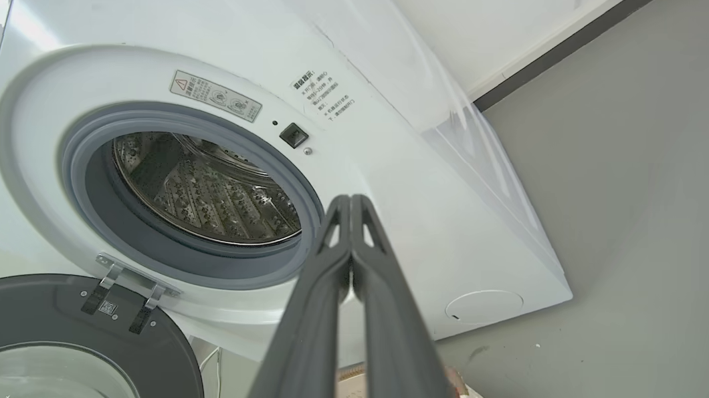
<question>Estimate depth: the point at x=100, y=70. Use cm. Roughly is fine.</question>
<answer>About 28 centimeters</answer>
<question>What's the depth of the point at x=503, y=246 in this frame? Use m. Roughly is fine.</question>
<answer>About 0.41 meters</answer>
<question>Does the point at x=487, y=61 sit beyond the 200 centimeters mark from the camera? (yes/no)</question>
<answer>No</answer>
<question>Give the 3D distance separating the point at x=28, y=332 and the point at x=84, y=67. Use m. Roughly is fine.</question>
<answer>About 0.39 meters</answer>
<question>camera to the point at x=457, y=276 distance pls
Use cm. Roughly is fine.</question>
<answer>About 45 centimeters</answer>
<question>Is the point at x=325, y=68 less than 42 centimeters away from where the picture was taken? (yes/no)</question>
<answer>Yes</answer>
